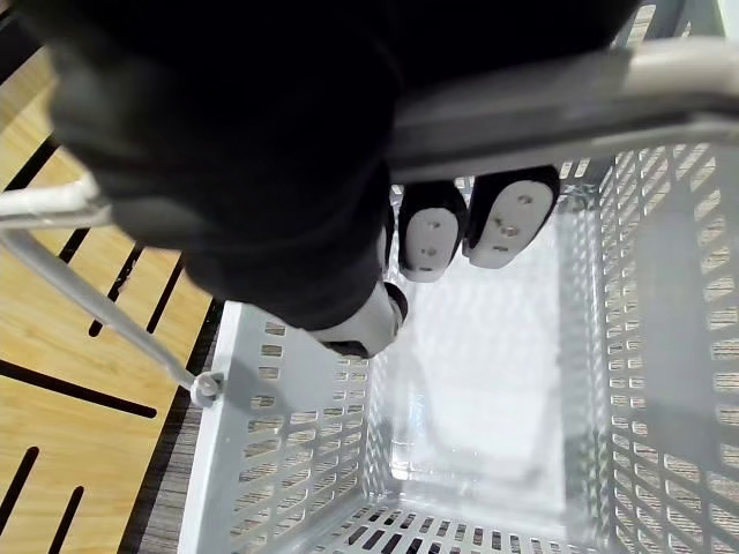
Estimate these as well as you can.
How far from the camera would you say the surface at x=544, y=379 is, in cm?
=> 31.1 cm
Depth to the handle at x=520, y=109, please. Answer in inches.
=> 2.1 in
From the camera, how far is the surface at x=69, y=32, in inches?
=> 1.3 in
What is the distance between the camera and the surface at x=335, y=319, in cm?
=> 7.9 cm
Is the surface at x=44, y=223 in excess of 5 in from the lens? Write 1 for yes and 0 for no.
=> 0
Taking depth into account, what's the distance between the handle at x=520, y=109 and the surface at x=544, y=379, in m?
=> 0.313 m
